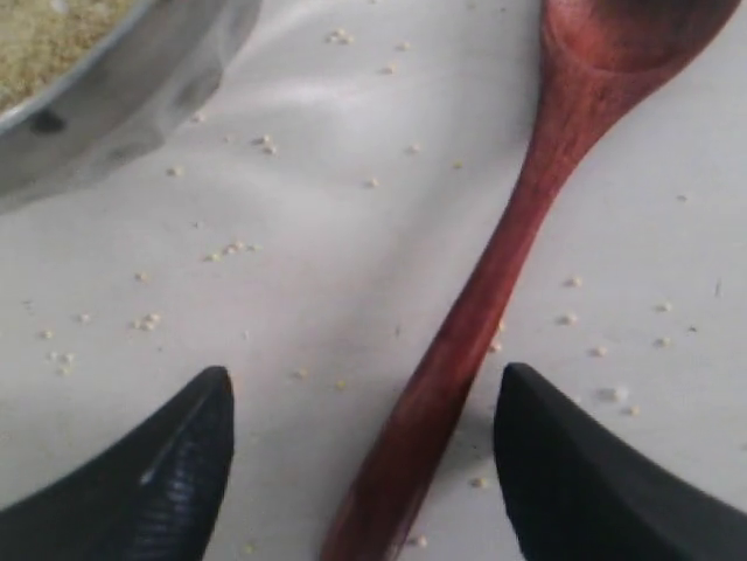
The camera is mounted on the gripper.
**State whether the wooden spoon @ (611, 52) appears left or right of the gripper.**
right

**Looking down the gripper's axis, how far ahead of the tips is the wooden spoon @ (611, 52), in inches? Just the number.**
1.3

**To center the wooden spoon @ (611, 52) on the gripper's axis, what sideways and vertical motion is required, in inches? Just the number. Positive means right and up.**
(2.1, 2.7)

